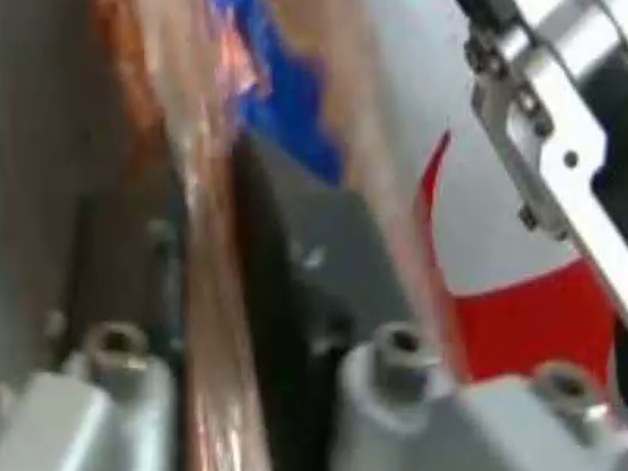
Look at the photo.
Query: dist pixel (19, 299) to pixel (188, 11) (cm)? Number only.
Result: 4.7
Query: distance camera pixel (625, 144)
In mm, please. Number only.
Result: 163
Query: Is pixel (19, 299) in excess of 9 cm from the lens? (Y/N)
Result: Y
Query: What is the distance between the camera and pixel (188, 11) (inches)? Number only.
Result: 5.1
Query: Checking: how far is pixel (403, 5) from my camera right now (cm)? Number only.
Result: 37.3
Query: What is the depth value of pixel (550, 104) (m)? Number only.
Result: 0.159
